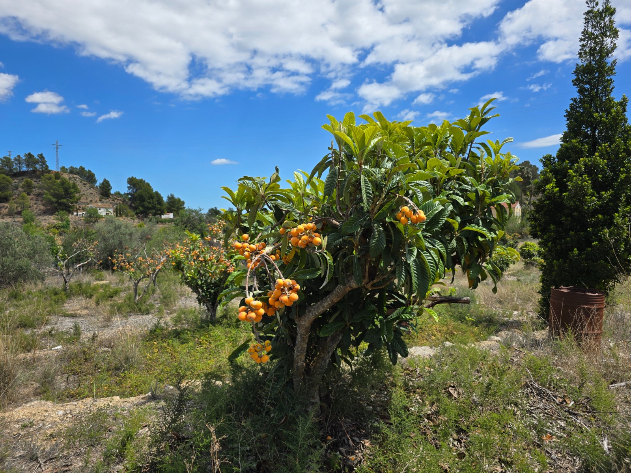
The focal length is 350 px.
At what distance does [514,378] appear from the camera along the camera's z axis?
2.75 m

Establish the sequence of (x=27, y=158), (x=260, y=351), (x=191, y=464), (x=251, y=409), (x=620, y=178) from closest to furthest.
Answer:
(x=260, y=351) < (x=191, y=464) < (x=251, y=409) < (x=620, y=178) < (x=27, y=158)

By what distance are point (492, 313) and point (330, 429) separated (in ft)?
14.9

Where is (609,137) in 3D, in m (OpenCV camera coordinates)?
(4.23, -1.42, 5.00)

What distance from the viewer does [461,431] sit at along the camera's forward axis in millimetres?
2479

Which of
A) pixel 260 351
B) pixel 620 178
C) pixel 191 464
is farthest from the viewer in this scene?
pixel 620 178

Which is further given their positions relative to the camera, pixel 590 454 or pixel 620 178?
pixel 620 178

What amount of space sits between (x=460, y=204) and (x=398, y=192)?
25.9 inches

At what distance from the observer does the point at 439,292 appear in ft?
8.57

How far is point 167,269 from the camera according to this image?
12.2m

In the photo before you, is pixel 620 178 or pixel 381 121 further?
pixel 620 178

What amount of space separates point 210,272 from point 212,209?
72.4 feet

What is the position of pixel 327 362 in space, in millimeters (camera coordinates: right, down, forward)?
(87, 886, 2436)

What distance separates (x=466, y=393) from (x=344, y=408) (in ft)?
3.18

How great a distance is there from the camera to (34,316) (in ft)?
22.8

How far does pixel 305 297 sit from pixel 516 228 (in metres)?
19.5

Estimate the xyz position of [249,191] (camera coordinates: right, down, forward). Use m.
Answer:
(-0.41, -0.27, 2.13)

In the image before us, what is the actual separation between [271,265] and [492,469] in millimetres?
1818

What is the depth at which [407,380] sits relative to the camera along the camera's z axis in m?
2.95

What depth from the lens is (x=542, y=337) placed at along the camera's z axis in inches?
172

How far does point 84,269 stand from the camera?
13.0 metres

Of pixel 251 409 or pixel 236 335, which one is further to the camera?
pixel 236 335

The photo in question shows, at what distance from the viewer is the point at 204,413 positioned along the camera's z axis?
2166 millimetres
